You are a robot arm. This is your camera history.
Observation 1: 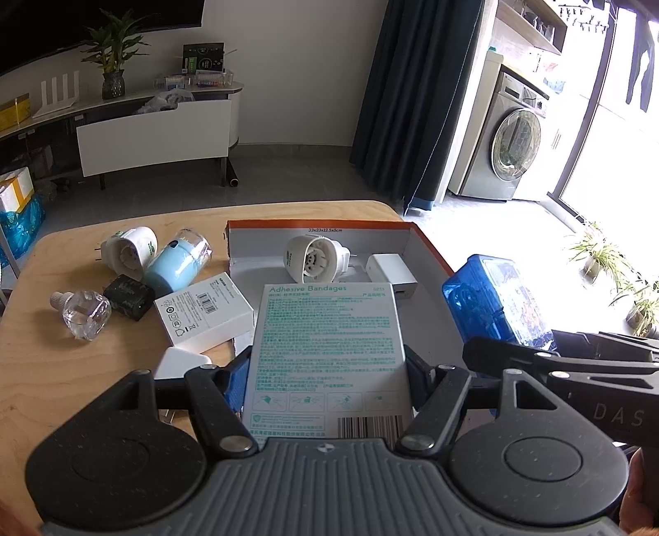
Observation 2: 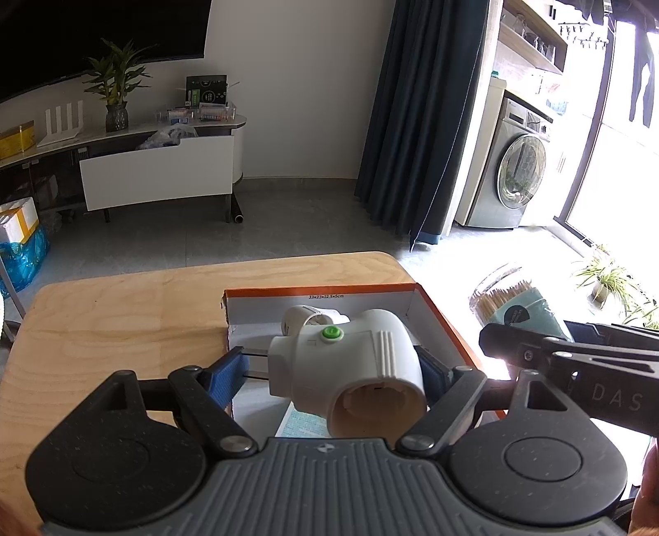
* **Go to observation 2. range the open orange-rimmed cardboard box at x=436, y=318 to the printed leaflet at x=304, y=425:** 19.4 centimeters
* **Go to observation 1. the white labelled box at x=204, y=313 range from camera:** 24.6 centimeters
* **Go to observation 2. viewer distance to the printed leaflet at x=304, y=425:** 22.1 centimeters
